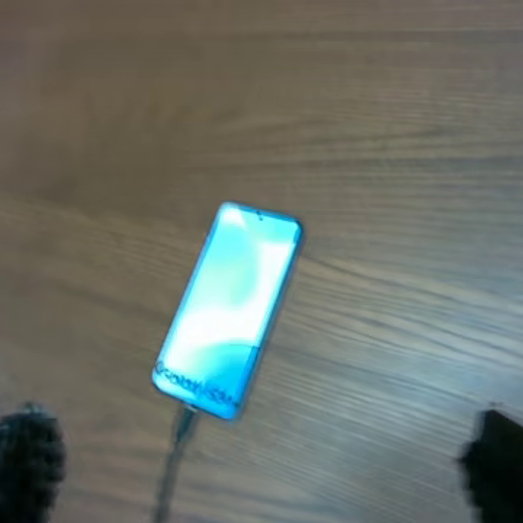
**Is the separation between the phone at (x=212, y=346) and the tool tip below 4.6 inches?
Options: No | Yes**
No

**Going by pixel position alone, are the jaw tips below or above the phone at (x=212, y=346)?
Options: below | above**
below

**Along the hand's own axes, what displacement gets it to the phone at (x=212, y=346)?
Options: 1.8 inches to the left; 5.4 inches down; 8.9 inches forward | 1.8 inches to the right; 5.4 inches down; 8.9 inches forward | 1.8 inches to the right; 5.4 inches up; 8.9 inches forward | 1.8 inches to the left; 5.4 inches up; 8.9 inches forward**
1.8 inches to the left; 5.4 inches down; 8.9 inches forward

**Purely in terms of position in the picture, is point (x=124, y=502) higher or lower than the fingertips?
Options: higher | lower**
lower

